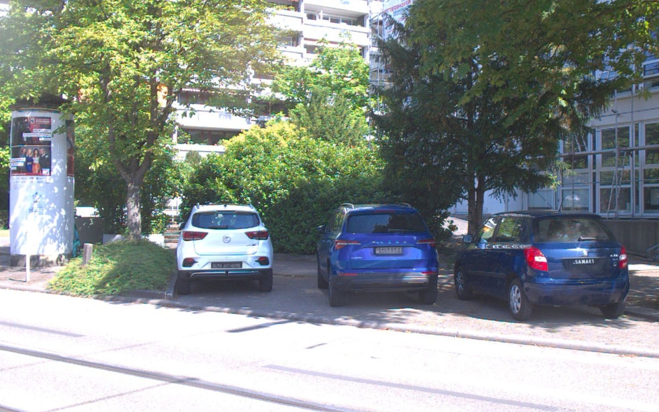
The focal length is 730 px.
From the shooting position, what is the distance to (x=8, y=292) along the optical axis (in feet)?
46.5

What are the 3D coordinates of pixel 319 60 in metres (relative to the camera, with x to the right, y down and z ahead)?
(-0.74, -9.89, 51.63)

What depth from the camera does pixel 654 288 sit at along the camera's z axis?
13.6 metres

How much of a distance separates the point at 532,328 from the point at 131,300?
709 centimetres

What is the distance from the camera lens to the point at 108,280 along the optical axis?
549 inches

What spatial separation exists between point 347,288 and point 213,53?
7485 millimetres

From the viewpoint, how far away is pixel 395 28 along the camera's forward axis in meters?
17.1

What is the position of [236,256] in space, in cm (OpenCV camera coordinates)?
(-168, 87, 1324)

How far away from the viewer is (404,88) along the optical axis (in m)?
17.6

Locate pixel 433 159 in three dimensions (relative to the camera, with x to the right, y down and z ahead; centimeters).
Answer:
(247, -106, 1720)

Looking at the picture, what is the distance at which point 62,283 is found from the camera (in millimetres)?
14704

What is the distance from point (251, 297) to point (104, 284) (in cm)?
308

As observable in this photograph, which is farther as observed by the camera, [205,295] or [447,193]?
[447,193]

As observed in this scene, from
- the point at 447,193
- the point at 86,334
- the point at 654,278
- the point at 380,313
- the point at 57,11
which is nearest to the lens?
the point at 86,334

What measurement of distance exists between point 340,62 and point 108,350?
150ft

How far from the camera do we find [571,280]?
962 centimetres

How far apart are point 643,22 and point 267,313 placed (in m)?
9.36

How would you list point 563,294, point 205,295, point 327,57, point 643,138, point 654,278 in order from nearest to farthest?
point 563,294 → point 205,295 → point 654,278 → point 643,138 → point 327,57

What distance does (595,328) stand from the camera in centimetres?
934

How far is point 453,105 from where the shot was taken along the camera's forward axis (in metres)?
15.5

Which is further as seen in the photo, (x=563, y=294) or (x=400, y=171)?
(x=400, y=171)

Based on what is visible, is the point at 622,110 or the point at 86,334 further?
the point at 622,110

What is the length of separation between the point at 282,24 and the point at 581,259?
9.35 metres
